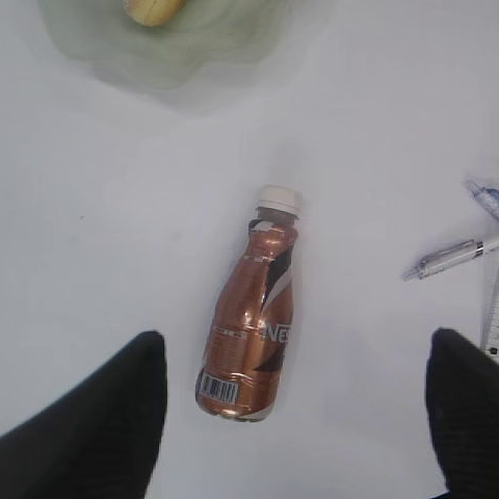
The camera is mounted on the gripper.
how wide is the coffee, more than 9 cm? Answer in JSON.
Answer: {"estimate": false}
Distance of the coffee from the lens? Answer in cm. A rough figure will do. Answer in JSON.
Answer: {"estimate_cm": 35}
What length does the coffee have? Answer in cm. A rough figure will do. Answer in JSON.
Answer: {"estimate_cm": 16}
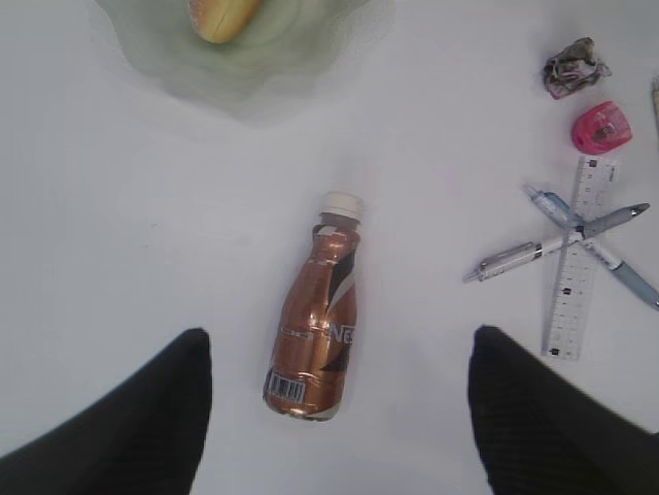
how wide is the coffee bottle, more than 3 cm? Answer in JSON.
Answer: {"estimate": true}
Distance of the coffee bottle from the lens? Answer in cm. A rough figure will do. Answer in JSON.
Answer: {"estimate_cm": 36}
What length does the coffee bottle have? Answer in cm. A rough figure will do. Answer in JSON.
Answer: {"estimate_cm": 17}
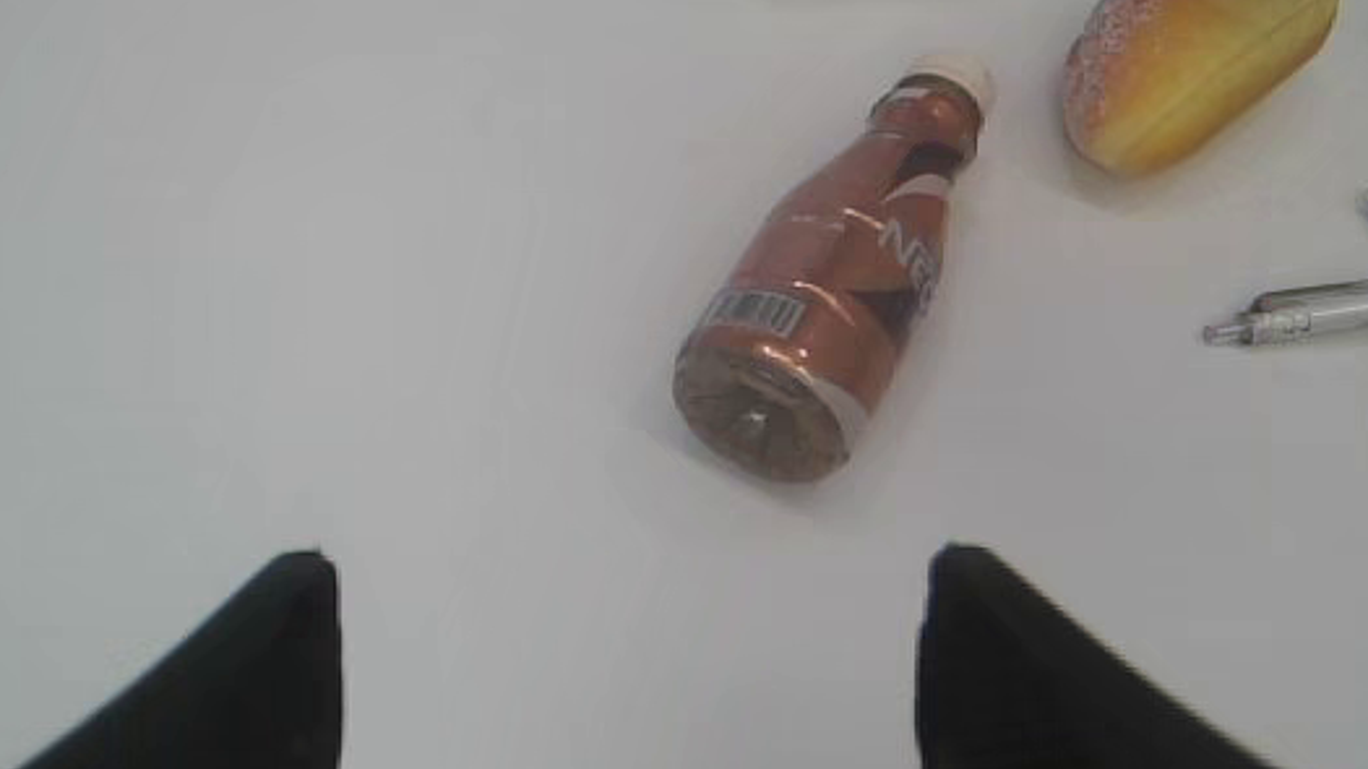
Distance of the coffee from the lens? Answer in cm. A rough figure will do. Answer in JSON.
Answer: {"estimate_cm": 36}
